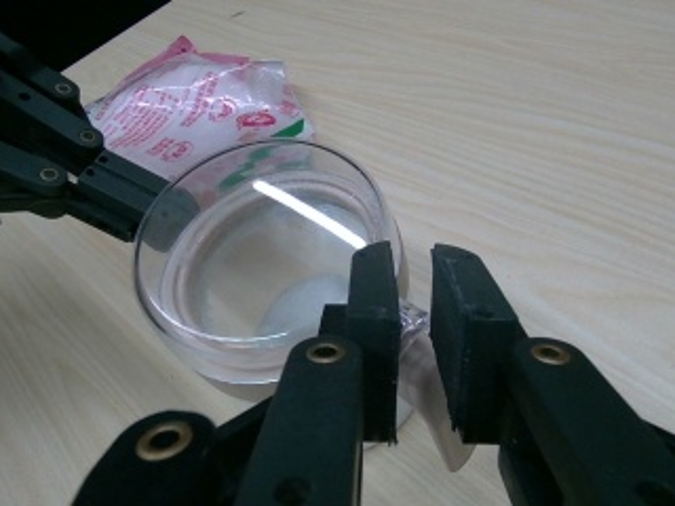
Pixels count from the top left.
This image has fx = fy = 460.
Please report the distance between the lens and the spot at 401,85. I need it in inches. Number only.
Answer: 13.3
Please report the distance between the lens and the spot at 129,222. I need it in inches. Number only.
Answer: 6.9
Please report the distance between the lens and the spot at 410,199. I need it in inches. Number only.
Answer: 10.7
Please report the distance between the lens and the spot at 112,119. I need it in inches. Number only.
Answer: 12.7
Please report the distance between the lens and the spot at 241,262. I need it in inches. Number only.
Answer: 6.1
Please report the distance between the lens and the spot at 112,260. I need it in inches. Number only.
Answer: 11.9
